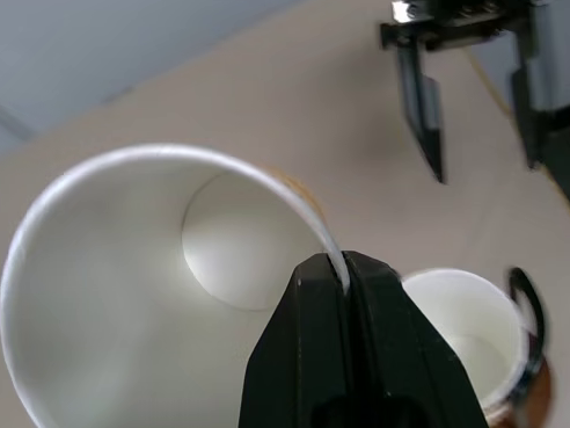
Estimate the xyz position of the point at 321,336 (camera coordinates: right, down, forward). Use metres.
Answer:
(0.005, 0.018, 0.066)

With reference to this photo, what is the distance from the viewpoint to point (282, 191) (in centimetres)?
8.3

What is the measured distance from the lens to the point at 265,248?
0.150 metres

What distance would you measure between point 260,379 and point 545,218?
0.355 m

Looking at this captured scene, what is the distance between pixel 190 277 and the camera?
0.158 metres

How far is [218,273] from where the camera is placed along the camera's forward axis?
158 millimetres

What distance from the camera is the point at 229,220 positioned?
0.151 m

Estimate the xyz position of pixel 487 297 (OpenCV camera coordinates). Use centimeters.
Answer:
(10.9, 4.5, 24.3)

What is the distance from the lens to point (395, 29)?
0.260 metres

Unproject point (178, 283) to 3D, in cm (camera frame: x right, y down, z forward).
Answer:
(-3.6, 2.4, 15.3)

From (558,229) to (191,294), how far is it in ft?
1.002

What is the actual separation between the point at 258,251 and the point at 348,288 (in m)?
0.074

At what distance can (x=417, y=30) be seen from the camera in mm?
252

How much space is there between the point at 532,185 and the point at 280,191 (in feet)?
1.149

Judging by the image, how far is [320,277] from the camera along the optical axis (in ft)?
0.256

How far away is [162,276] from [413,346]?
0.102m

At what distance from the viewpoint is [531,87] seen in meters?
0.234
